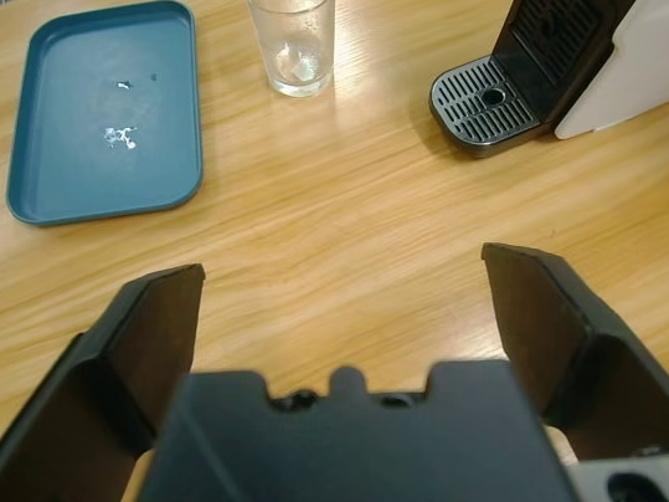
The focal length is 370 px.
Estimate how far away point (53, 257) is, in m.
0.310
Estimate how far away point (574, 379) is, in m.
0.079
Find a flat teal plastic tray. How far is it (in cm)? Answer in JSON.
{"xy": [106, 108], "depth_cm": 34.8}
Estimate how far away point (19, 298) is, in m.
0.299
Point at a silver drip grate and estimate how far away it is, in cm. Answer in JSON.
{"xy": [485, 101], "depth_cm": 32.4}
